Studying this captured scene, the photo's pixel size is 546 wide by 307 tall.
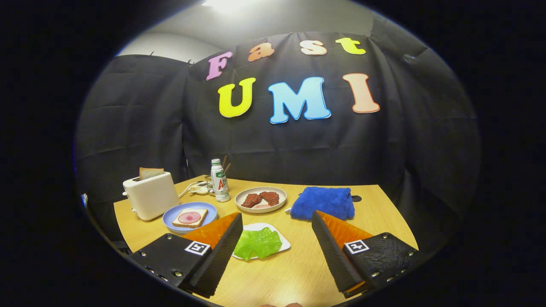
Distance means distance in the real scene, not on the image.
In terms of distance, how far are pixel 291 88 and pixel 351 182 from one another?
0.709 metres

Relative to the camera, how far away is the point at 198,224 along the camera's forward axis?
0.321 m

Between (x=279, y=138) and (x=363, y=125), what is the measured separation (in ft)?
1.585

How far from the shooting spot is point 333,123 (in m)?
0.676

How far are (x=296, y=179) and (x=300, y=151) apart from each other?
190 millimetres

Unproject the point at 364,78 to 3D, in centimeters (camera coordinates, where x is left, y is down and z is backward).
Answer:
(-51.3, -54.4, -55.7)

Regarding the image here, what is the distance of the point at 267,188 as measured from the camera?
62.3 centimetres

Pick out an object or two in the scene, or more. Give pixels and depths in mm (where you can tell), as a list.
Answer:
- flat leafy greens (258, 243): 266 mm
- wooden table (375, 213): 343 mm
- folded blue towel (323, 202): 390 mm
- blue plate (170, 217): 338 mm
- small white tray (283, 244): 277 mm
- white toaster (150, 195)

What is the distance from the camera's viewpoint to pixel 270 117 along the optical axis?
2.614ft

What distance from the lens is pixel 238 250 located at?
23.5 cm

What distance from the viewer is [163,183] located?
399mm

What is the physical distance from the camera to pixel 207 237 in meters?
0.083

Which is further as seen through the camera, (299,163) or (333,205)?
(299,163)

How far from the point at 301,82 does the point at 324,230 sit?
837 mm

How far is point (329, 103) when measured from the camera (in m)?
0.664

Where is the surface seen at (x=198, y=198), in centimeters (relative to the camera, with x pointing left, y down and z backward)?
(37.1, 21.6, -56.2)

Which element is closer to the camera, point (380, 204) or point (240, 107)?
point (380, 204)

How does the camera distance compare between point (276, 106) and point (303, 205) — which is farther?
point (276, 106)
